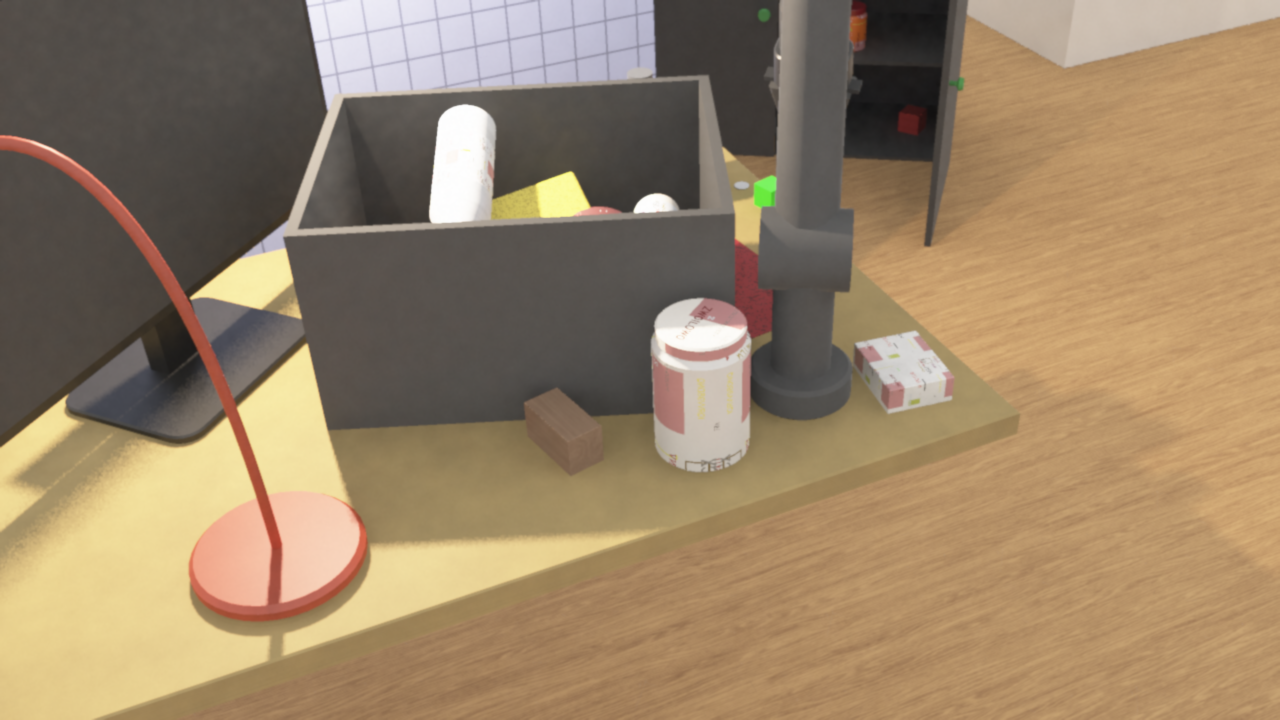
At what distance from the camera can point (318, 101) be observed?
1464mm

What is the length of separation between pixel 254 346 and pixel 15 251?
304 mm

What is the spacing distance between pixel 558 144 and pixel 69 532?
63.0 centimetres

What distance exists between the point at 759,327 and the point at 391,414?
1.313 feet

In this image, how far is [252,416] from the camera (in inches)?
51.14

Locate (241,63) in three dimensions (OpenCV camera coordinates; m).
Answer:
(-0.408, -0.304, 1.332)

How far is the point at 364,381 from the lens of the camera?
1.243 metres

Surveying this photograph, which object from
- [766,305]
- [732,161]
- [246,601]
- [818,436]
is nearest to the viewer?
[246,601]

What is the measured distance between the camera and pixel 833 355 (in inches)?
50.68

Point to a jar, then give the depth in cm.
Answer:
(701, 384), 113.8 cm

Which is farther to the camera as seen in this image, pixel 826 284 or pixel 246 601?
pixel 826 284

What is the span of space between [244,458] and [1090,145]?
255.0 centimetres

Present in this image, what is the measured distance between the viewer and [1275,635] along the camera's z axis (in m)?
1.865

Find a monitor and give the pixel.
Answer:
(186,170)

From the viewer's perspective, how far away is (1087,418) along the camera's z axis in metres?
2.276

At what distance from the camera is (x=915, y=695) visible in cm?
180.1

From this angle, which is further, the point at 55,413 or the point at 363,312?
the point at 55,413

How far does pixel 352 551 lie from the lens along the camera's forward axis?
1111 mm

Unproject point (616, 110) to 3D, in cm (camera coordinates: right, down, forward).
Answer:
(-2.5, -26.9, 140.2)
